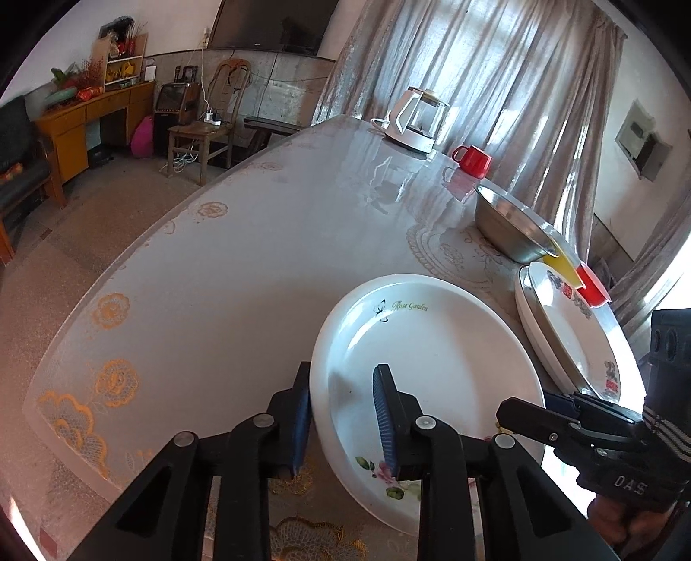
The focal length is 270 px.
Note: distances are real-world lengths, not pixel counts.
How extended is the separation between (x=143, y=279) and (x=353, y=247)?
15.9 centimetres

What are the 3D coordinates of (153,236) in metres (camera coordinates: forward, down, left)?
(0.155, -0.048, 0.140)

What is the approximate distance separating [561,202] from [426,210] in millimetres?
1824

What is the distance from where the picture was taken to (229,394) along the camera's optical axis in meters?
0.110

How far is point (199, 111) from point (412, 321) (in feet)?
7.938

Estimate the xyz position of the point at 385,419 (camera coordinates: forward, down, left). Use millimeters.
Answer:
(87, 42, -15)

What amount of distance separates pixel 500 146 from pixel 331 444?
208.7 cm

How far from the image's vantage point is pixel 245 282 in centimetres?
15.6

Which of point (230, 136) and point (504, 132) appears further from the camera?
point (230, 136)

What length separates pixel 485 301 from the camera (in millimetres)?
228

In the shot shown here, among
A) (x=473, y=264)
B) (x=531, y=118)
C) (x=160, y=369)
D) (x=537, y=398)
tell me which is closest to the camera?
(x=160, y=369)

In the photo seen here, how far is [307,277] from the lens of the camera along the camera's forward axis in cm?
17.5

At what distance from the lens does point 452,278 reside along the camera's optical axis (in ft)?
0.764

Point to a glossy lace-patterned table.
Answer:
(225, 276)

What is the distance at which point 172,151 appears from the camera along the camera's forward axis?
1.456 m

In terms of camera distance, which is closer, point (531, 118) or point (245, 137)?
point (531, 118)

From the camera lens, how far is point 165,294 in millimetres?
131

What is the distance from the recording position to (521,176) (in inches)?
55.57
